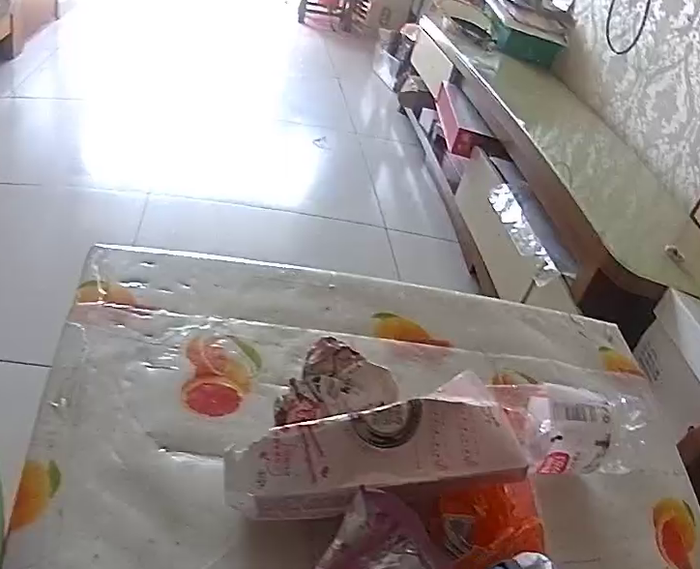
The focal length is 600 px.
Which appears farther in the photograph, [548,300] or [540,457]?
[548,300]

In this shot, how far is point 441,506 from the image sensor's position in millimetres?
301

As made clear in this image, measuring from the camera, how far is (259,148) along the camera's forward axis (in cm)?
171.5

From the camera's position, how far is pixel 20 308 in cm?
98.3

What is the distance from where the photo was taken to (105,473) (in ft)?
1.043

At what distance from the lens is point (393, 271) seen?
1.381 meters

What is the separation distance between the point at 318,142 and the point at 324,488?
1665 mm

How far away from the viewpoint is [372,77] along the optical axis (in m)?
2.573

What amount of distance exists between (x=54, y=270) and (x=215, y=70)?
1402mm

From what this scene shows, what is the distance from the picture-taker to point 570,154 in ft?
3.904

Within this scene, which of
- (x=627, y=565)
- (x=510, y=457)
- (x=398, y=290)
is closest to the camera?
(x=510, y=457)

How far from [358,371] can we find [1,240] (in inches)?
41.96

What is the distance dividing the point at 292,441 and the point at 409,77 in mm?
2050

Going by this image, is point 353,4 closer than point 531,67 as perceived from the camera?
No

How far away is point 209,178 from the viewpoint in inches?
59.28

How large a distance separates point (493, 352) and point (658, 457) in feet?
0.599

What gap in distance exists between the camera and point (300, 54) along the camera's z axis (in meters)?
2.624

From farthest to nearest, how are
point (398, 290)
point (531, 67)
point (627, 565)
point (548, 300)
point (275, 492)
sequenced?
point (531, 67) > point (548, 300) > point (398, 290) > point (627, 565) > point (275, 492)

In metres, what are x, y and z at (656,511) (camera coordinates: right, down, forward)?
(0.260, 0.168, 0.418)

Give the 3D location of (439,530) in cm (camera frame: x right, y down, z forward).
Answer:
(5.1, 12.7, 29.3)

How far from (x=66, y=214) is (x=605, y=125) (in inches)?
55.73

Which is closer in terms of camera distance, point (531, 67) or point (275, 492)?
point (275, 492)

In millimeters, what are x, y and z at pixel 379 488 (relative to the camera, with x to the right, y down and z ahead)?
(17, 102, 290)
